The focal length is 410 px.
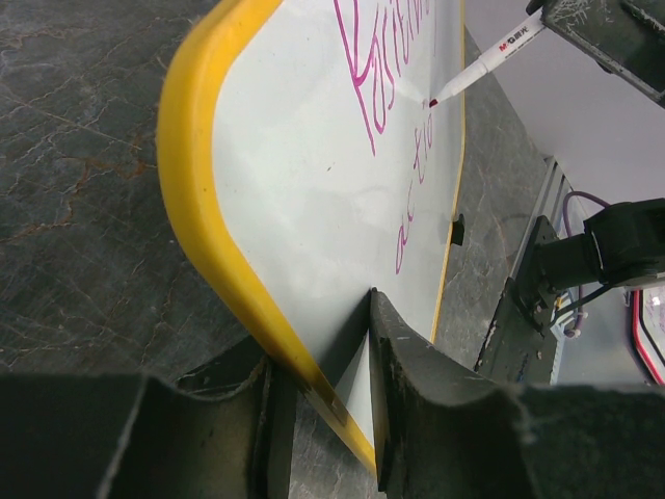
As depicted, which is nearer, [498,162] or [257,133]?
[257,133]

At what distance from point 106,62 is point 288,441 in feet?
0.788

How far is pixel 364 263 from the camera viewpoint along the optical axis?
13.7 centimetres

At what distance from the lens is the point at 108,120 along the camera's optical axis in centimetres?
22.4

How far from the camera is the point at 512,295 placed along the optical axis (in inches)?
18.65

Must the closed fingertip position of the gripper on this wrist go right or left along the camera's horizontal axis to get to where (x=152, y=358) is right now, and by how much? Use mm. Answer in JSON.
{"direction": "left", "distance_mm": 91}

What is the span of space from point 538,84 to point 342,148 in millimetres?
707

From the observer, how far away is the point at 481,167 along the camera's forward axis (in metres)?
0.529

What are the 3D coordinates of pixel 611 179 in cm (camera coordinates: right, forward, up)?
(48.7, 72.2, 12.7)

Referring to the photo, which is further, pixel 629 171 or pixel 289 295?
pixel 629 171

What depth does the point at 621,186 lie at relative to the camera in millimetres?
723

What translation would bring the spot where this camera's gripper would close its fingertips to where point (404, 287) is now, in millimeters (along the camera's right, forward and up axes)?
(35, 54, 1)

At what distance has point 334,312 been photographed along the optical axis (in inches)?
4.46

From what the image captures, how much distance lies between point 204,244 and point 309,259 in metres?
0.038

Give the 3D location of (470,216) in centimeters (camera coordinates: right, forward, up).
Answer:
(15.1, 46.9, 3.9)

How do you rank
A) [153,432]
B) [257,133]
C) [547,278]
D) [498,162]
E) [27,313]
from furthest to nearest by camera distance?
[498,162]
[547,278]
[27,313]
[257,133]
[153,432]

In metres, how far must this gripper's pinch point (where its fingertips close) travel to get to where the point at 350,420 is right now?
0.040

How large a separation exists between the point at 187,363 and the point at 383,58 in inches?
6.83

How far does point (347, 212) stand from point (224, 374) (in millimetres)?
58

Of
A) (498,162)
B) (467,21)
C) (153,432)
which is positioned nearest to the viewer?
(153,432)

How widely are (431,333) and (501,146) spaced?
0.404 m

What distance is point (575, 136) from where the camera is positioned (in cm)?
70.2

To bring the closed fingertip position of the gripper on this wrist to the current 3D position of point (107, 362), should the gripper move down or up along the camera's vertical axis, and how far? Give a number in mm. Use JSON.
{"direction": "down", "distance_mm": 33}

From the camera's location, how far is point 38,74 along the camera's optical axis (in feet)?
0.682

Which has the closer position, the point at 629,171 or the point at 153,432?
the point at 153,432

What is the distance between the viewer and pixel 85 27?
23.3 cm

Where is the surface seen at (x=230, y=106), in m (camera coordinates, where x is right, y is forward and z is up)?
(-0.017, 0.063, 0.022)
